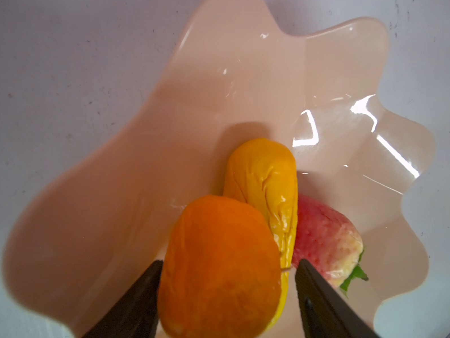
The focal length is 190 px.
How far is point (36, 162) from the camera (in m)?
0.102
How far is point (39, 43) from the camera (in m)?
0.099
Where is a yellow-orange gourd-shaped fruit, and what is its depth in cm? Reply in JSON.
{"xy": [219, 291], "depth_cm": 6.8}
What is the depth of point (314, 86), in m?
0.129
